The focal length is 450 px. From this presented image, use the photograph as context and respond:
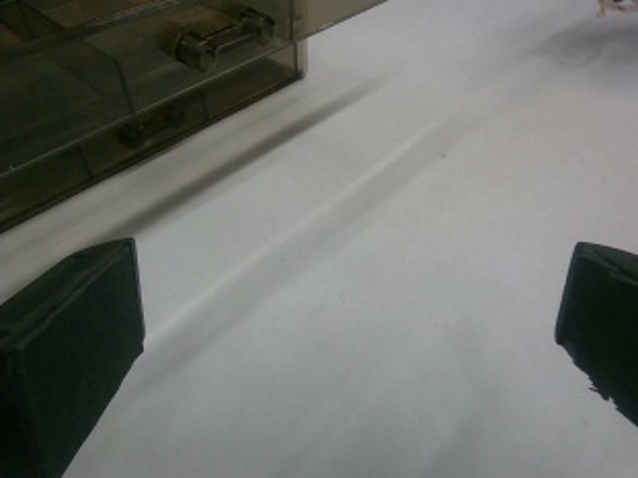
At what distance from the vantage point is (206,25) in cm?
14.3

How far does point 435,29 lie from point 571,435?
314 mm

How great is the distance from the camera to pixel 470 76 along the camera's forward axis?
0.300m

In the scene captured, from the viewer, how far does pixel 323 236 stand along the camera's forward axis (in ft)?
0.650

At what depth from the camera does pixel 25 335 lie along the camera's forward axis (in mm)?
60

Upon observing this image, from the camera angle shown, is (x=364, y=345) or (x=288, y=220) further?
(x=288, y=220)

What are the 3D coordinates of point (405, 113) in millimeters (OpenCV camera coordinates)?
(51, -75, 268)

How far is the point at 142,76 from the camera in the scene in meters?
0.138

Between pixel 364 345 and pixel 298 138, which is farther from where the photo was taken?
pixel 298 138

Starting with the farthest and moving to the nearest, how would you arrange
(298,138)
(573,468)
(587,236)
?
(298,138), (587,236), (573,468)

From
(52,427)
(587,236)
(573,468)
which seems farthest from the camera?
(587,236)

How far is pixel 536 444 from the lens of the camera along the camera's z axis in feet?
0.452

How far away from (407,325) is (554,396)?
53 mm

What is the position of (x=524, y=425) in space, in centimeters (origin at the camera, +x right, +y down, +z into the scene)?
(6.5, 5.9, 14.1)

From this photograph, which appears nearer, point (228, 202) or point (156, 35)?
point (156, 35)

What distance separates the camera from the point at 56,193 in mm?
210

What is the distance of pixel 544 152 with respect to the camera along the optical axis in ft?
0.790

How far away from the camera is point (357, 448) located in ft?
0.447

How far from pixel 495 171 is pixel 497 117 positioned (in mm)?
53

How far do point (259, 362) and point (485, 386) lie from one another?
77 mm

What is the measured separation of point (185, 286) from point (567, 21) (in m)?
0.369

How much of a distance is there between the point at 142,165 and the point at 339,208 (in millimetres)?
108

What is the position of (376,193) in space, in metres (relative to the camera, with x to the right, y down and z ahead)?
(0.028, -0.022, 0.218)
